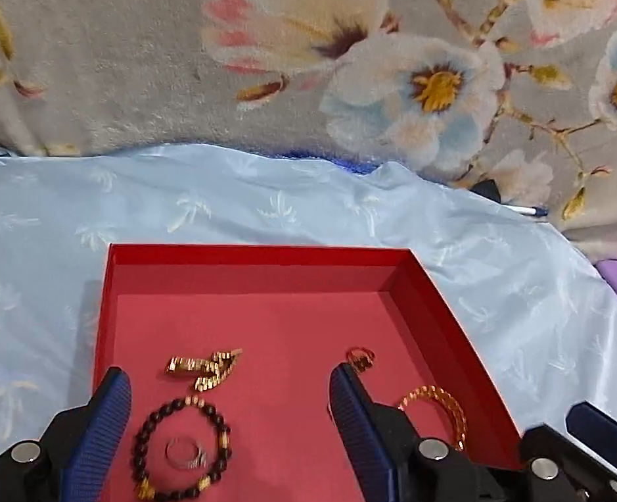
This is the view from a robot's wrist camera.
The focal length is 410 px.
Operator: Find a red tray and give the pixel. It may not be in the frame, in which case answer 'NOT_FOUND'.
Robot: [254, 266]
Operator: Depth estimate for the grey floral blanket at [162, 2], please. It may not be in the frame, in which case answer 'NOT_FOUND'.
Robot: Approximately 31.3 cm.
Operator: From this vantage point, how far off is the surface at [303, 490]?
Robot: Approximately 20.5 cm.
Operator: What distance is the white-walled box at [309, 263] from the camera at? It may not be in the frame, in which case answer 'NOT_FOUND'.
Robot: NOT_FOUND
